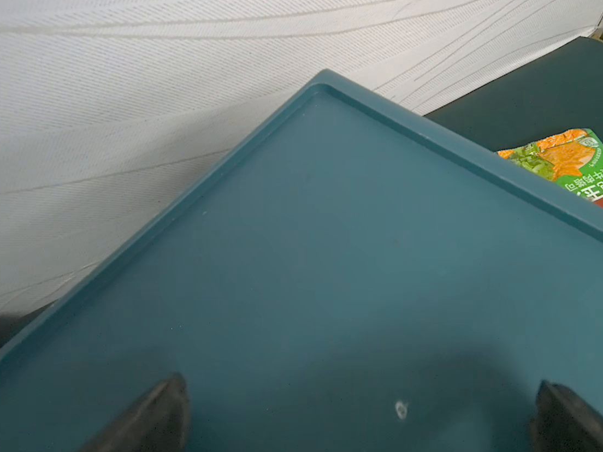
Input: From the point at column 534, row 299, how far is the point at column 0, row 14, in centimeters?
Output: 31.7 centimeters.
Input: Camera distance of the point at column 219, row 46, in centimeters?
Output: 30.5 centimeters.
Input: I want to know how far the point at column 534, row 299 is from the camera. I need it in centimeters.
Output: 10.9 centimeters.
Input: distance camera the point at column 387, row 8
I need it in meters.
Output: 0.334 meters.
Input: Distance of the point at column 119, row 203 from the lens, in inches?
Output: 14.8 inches.
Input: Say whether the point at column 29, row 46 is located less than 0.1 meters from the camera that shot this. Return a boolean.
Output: False
